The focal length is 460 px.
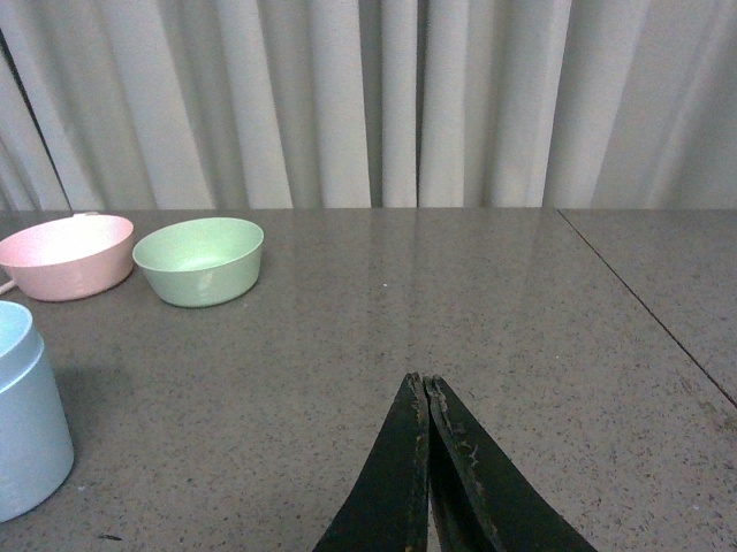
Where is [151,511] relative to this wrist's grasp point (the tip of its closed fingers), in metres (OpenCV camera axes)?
(-0.123, 0.100, 0.141)

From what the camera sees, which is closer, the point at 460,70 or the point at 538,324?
the point at 538,324

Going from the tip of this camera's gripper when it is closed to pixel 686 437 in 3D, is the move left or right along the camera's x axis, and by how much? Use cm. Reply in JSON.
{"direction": "right", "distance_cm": 18.7}

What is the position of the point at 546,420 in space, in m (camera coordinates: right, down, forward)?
(0.114, 0.089, 0.292)

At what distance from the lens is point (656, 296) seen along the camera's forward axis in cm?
42.6

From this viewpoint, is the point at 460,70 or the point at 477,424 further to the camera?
the point at 460,70

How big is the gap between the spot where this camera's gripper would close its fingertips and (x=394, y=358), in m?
0.25

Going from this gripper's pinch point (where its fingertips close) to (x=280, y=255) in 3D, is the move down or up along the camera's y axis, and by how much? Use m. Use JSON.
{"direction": "up", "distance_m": 0.051}

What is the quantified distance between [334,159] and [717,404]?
1.552ft

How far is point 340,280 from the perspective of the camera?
457 mm

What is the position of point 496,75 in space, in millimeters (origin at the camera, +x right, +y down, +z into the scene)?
(159, -258, 569)

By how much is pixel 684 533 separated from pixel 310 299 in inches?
12.17

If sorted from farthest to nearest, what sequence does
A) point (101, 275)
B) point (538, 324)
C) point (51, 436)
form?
point (101, 275) → point (538, 324) → point (51, 436)

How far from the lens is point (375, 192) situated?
0.65 meters

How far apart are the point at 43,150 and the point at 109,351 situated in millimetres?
400

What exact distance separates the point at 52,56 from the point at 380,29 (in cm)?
39.4

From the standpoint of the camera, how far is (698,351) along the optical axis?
35.4 cm

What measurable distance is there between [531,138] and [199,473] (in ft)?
1.74

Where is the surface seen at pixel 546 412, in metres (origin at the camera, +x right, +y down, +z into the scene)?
(0.116, 0.086, 0.298)

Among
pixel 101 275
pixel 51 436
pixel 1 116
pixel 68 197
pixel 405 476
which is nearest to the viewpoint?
pixel 405 476

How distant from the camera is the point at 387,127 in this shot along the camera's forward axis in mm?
582

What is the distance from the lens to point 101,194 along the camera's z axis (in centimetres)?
64.2

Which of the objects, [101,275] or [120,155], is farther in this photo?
[120,155]

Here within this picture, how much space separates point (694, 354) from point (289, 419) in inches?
12.20

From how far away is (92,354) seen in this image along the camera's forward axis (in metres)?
0.35

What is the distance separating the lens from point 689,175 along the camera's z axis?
0.64m

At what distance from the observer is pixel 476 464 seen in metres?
0.07
